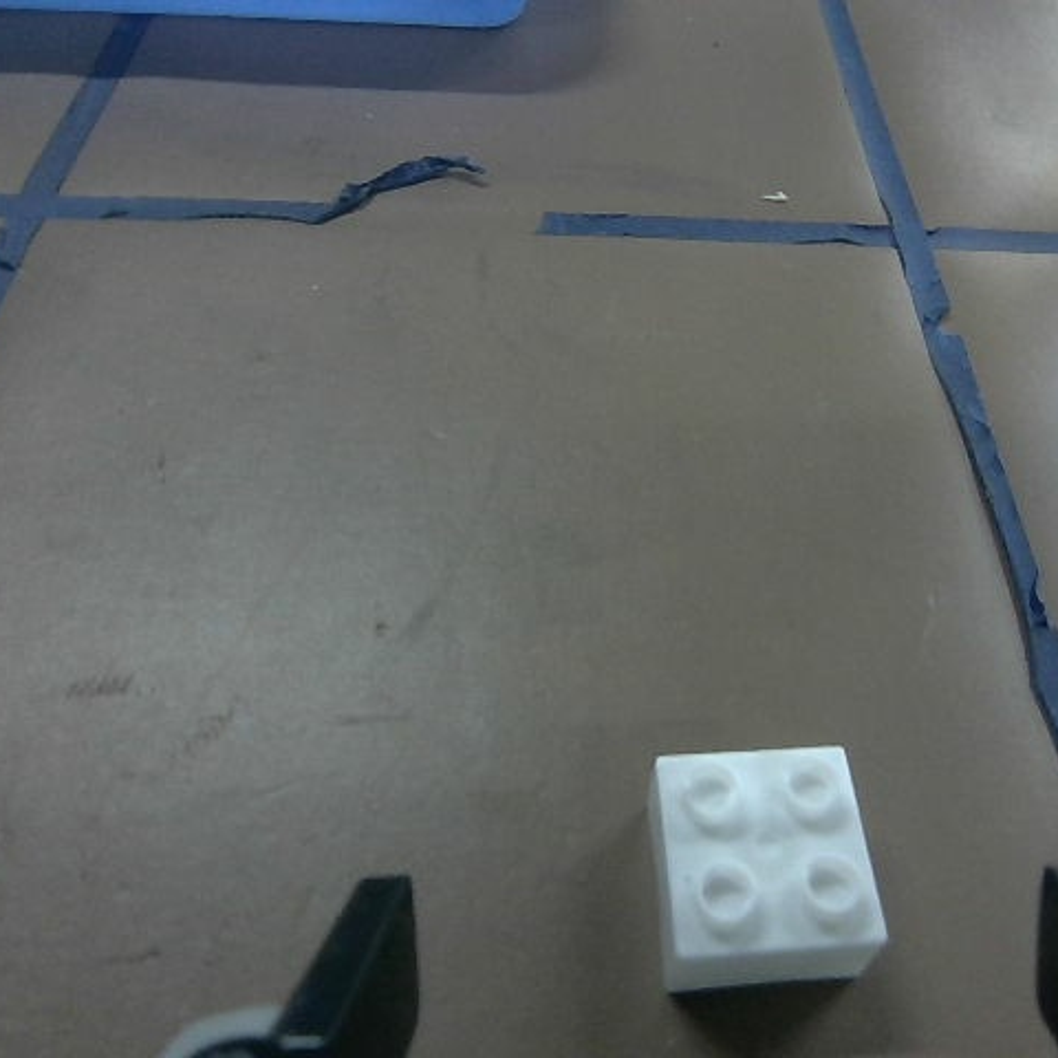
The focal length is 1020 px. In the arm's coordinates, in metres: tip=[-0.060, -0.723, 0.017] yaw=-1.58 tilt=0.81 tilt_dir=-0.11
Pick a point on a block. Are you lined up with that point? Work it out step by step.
Block: pixel (770, 871)
Spot straight below the gripper: (723, 904)
Error right in the image ≈ 0.005 m
Error up in the image ≈ 0.001 m
Image right, in the arm's axes = (cos(yaw), sin(yaw)) = (cos(-1.58), sin(-1.58)) = (-0.009, -1.000)
Image up, in the arm's axes = (-sin(yaw), cos(yaw)) = (1.000, -0.009)
Move = error right * image right + error up * image up = 0.005 * (-0.009, -1.000) + 0.001 * (1.000, -0.009) = (0.001, -0.005) m
Goal = tip + move = (-0.060, -0.723) + (0.001, -0.005) = (-0.059, -0.728) m
Length of the move = sqrt(0.001^2 + (-0.005)^2) = 0.005 m
Lined up (within 0.02 m)? 0.005 < 0.02, so yes
